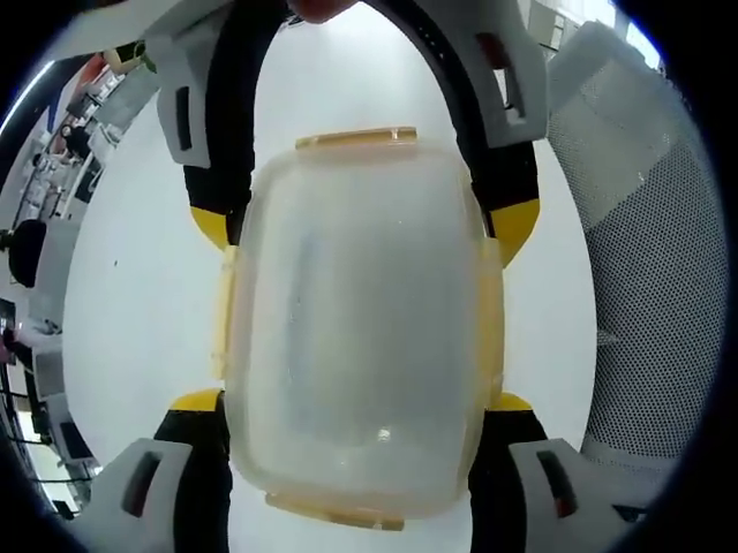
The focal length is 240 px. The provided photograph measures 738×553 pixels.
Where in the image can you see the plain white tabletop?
(138, 312)

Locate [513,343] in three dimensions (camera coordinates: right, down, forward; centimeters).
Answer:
(9.9, 4.2, 13.4)

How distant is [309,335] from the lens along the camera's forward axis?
0.13 meters

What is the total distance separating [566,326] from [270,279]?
0.669 feet

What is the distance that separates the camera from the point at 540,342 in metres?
0.13

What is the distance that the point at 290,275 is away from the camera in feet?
0.45

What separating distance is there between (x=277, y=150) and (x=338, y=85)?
12.3cm

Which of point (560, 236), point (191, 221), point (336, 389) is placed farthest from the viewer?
point (191, 221)

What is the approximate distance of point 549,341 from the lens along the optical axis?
128mm

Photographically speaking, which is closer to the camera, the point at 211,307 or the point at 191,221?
the point at 211,307

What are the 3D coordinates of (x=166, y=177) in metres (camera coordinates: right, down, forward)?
(-0.311, -0.162, 0.270)

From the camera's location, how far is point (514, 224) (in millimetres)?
82

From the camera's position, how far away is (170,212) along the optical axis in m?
0.24

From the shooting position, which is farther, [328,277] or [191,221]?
[191,221]

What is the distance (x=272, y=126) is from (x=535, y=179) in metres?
0.28

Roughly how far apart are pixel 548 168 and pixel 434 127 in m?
0.11

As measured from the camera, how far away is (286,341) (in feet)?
0.43

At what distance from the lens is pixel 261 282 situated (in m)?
0.14
